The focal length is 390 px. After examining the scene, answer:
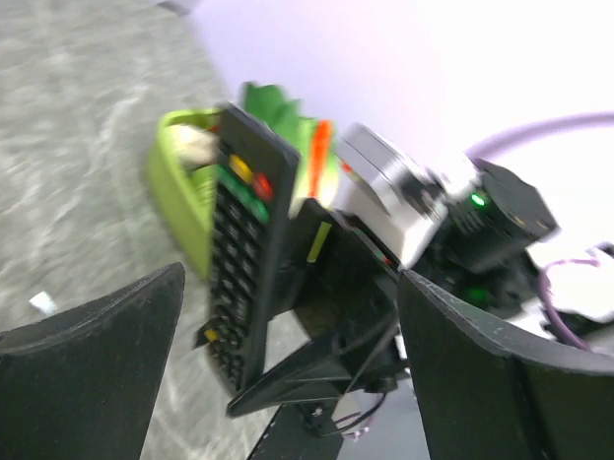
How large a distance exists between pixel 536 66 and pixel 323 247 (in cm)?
60.8

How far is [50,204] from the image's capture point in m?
0.398

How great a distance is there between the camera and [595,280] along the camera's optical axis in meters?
0.391

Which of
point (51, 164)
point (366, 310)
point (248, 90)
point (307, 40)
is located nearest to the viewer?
point (366, 310)

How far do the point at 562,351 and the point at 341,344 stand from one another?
0.493 ft

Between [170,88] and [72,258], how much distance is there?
388 millimetres

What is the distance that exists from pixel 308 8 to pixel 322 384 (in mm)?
736

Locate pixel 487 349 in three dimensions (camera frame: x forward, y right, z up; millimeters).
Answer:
(77, 36, -24)

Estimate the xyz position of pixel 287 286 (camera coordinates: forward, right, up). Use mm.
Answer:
(268, -14, -39)

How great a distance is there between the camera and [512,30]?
25.14 inches

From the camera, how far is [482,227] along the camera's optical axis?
0.244 metres

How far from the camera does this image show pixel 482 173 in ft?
0.805

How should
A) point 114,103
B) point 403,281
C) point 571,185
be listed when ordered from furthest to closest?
point 571,185, point 114,103, point 403,281

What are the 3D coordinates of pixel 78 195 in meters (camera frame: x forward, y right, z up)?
(0.428, -0.256, 0.039)

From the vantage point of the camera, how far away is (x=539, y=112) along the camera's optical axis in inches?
25.97

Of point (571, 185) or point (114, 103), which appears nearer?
point (114, 103)

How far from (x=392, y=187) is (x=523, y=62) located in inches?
24.07

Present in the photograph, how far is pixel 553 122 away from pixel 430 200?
0.591 metres

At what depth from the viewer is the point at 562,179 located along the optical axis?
66.7 cm

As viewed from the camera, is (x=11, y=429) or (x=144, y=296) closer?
(x=11, y=429)

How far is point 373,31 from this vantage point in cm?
72.0

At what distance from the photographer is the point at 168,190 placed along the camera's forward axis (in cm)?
48.0

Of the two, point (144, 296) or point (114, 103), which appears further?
point (114, 103)
